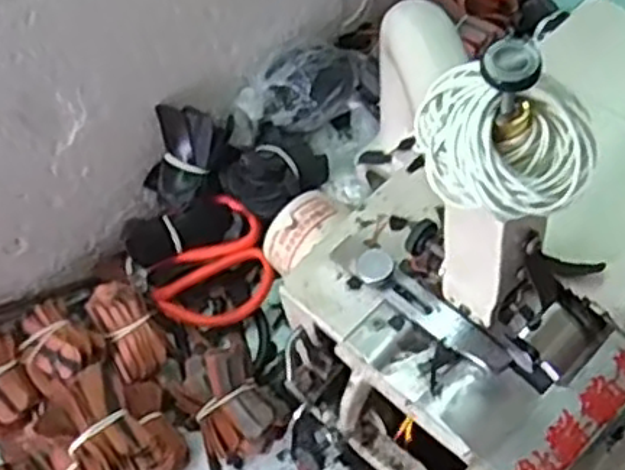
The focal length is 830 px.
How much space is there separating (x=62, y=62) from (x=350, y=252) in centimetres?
22.1

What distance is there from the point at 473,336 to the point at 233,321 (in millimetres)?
254

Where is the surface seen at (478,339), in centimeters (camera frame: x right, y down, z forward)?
(9.8, 6.2, 47.8)

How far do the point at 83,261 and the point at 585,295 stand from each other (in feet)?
1.312

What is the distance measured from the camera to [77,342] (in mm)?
629

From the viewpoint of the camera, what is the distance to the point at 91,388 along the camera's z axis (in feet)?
1.891

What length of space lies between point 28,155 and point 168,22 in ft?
0.432

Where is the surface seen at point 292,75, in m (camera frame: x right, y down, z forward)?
(-0.013, -0.126, 0.679)

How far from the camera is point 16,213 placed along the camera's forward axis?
0.615m

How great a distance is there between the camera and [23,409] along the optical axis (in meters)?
0.626

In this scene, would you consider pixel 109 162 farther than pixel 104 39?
Yes

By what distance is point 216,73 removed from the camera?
672 millimetres

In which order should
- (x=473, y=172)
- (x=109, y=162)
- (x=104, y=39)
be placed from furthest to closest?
(x=109, y=162), (x=104, y=39), (x=473, y=172)

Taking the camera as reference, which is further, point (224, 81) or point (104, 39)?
point (224, 81)

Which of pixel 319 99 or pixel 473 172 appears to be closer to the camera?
pixel 473 172

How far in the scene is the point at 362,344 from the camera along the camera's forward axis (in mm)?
502

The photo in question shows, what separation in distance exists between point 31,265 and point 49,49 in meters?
0.174

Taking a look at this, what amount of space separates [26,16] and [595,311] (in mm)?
383

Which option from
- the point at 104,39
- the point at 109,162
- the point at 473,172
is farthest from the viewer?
the point at 109,162

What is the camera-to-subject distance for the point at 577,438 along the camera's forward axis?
454 millimetres

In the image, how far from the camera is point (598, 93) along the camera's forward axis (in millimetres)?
561

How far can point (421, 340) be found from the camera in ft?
1.640

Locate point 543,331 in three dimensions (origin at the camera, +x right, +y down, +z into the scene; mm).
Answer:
(140, 59, 486)
